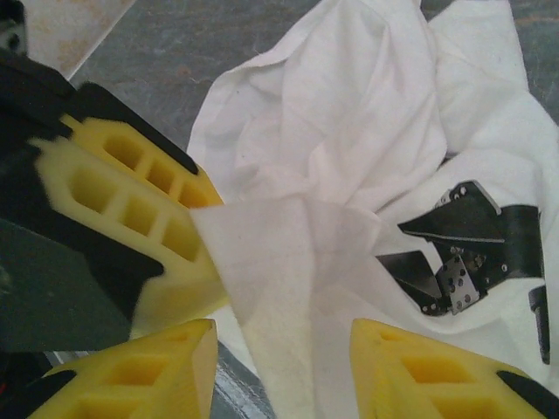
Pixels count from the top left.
Along the viewing direction, how far away is the black perforated metal bracket located at (463, 249)?
1. 8 centimeters 2. 4 centimeters 3. 2 centimeters 4. 18 centimeters
4.
what's the real distance the grey marbled table located at (166, 52) to the crumpled white t-shirt located at (332, 113)
1. 55 centimeters 2. 27 centimeters
2.
I want to know how far the crumpled white t-shirt located at (332, 113) is from the camera.
1. 24 centimeters 2. 37 centimeters 3. 16 centimeters 4. 56 centimeters
1.
the spot at (74, 228) further than 10 centimeters from cam
1. Yes 2. No
2.
For this image, determine the depth of the grey marbled table located at (166, 52).
1. 19 centimeters 2. 28 centimeters 3. 41 centimeters
3.
